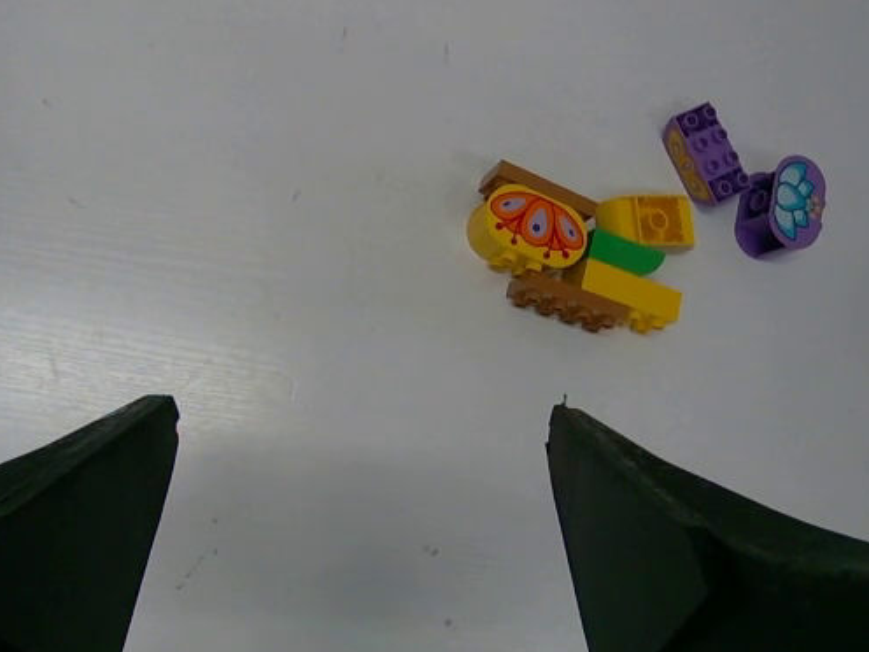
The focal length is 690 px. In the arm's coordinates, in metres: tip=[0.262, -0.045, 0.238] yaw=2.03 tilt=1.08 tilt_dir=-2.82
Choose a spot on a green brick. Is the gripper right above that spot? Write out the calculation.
Green brick: at (640, 260)
Going straight down, the gripper lands at: (270, 445)
Gap right in the image ≈ 0.206 m
Gap up in the image ≈ 0.108 m
Image right, in the arm's axes = (cos(yaw), sin(yaw)) = (cos(2.03), sin(2.03)) = (-0.443, 0.896)
Image up, in the arm's axes = (-sin(yaw), cos(yaw)) = (-0.896, -0.443)
Move = gap right * image right + gap up * image up = 0.206 * (-0.443, 0.896) + 0.108 * (-0.896, -0.443) = (-0.188, 0.137) m
New position = tip + move = (0.262, -0.045) + (-0.188, 0.137) = (0.074, 0.092) m
Distance to move = sqrt((-0.188)^2 + 0.137^2) = 0.233 m
Lined up (within 0.02 m)? 0.233 >= 0.02, so no
